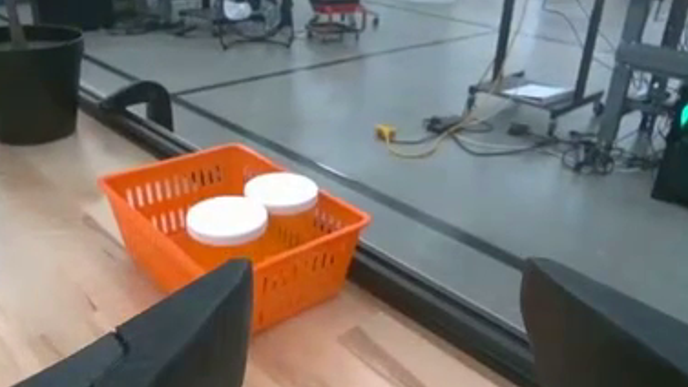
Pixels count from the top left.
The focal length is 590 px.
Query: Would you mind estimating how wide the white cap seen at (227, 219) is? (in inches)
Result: About 1.7 inches.
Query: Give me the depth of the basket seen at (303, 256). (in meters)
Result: About 0.333 meters.
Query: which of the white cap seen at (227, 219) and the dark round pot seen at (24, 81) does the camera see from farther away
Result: The dark round pot.
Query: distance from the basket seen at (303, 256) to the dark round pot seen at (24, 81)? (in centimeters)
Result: About 36.8 centimeters.
